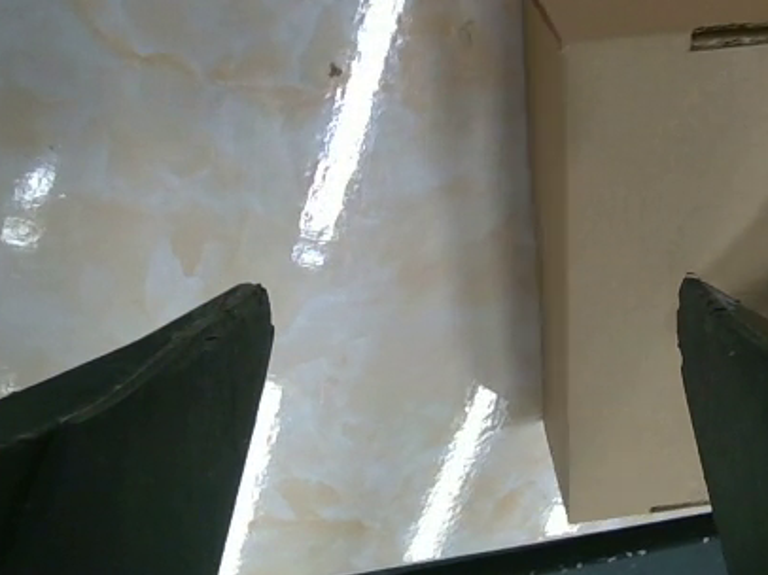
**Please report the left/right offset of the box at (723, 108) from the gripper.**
The lateral move that lines the hand up with the box is 6.3 cm to the right.

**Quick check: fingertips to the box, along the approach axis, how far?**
The forward distance from the fingertips along the tool axis to the box is 5.6 cm.

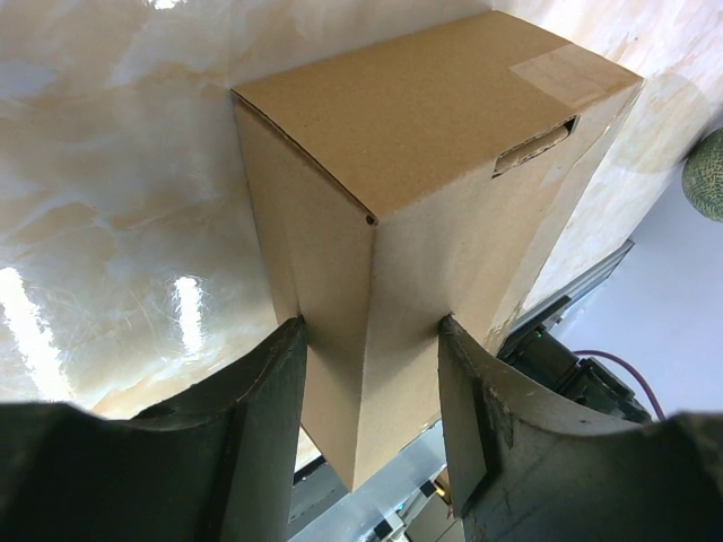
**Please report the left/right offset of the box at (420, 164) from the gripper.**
The lateral move that lines the hand up with the box is 0.9 cm to the right.

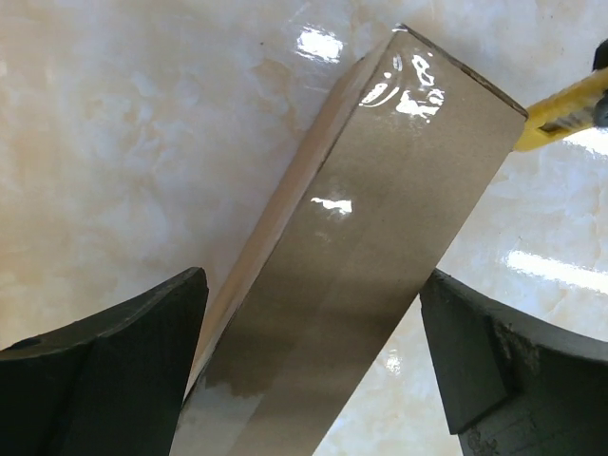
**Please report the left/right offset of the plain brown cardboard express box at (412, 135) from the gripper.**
The lateral move that lines the hand up with the plain brown cardboard express box is 3.0 cm to the right.

